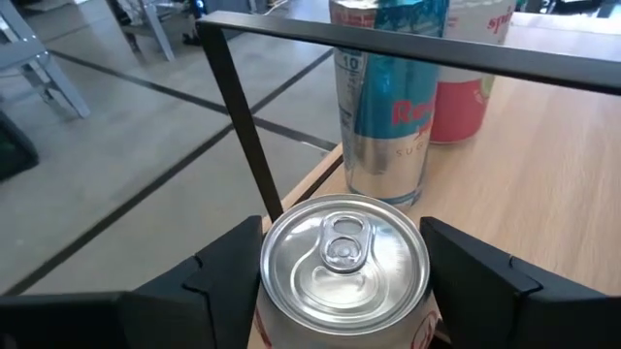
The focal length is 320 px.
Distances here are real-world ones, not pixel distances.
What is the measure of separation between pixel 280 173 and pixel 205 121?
0.66 metres

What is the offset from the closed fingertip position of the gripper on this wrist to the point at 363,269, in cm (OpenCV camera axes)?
(0.4, 0.7, -2.1)

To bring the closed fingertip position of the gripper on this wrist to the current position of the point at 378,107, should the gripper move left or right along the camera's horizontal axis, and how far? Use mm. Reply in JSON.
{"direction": "right", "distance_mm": 21}

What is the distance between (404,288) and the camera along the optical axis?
0.09 m

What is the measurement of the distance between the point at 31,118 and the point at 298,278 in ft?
8.91

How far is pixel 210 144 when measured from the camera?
157.5cm

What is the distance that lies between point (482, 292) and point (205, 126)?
1.76m

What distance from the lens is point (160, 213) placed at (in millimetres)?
1284

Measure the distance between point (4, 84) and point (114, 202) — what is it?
1.98m

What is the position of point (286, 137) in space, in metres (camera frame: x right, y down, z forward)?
(-0.125, -0.192, 1.493)

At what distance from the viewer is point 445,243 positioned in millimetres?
87

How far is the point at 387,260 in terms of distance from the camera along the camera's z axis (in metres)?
0.09

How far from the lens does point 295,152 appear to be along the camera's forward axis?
1.41 m

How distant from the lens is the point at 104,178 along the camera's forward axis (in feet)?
5.01

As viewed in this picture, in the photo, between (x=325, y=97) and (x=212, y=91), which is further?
(x=212, y=91)

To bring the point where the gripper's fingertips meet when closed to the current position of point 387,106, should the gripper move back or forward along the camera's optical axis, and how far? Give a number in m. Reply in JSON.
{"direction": "forward", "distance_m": 0.038}

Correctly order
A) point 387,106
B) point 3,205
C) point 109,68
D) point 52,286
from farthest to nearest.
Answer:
1. point 109,68
2. point 3,205
3. point 52,286
4. point 387,106

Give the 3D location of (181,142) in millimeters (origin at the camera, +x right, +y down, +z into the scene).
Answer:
(-681, -185, 1624)

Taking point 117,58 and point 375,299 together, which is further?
point 117,58

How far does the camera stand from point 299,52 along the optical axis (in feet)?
6.71

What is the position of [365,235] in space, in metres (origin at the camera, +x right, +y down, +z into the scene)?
(0.016, 0.017, 0.095)

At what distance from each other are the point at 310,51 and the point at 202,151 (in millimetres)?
982

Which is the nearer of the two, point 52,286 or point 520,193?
point 520,193

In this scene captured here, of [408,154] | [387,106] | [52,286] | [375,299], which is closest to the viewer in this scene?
[375,299]

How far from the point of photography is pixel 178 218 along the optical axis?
125.2 centimetres

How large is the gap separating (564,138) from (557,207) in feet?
0.18

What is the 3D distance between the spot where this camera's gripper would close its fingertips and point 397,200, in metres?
0.07
